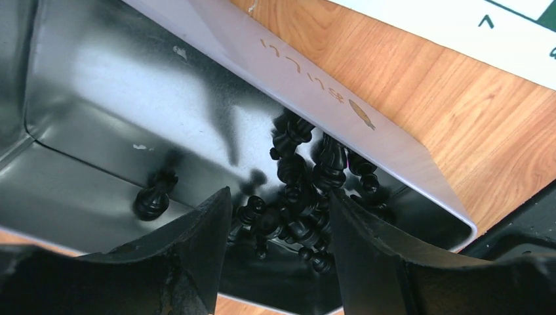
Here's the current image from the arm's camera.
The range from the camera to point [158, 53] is 4.6 in.
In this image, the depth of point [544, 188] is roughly 7.0 in.
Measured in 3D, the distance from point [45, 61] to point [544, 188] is 11.0 in.
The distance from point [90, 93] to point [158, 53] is 1.6 in.
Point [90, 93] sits 5.1 in from the camera.
